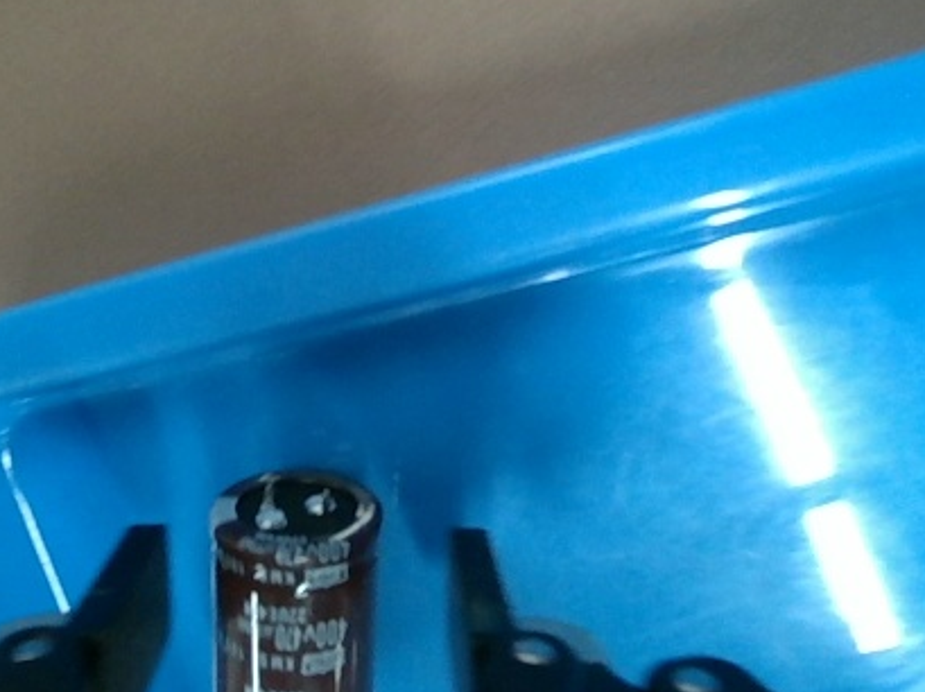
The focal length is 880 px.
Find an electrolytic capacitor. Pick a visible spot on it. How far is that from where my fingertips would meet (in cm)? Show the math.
Where the fingertips would meet: at (305, 603), depth ≈ 16.4 cm
Electrolytic capacitor: at (295, 627), depth ≈ 13.4 cm
Forward = object depth - fingertip depth = 13.4 - 16.4 = -3.0 cm
Right of the fingertips ≈ 0.0 cm
Down from the fingertips ≈ -0.8 cm
Distance = √(forward² + right² + down²) = √((-3.0)² + 0.0² + (-0.8)²) = 3.1 cm
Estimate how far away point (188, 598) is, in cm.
17.9
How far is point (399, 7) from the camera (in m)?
0.149
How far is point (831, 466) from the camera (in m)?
0.151
